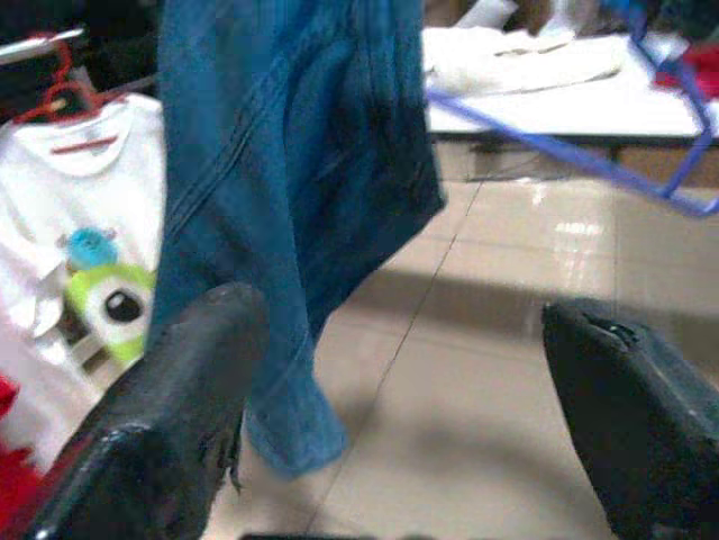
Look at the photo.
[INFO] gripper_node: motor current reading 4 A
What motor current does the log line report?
The log line reports a motor current of 4 A.
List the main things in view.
Denim garment, white shirt, hangers, table, tiled floor, gripper fingers
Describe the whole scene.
A blue denim garment hangs down in front of a gripper with two black fingers, above a shiny tiled floor. To the left is a white shirt with cartoon figures on it, hanging on a red hanger. A white table with cloth on it stands in the background, and a blue hanger shows at the upper right.
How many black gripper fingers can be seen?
There are two black gripper fingers.
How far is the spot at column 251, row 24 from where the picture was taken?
24.5 centimeters.
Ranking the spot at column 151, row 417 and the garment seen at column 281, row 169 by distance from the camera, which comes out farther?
The garment seen at column 281, row 169.
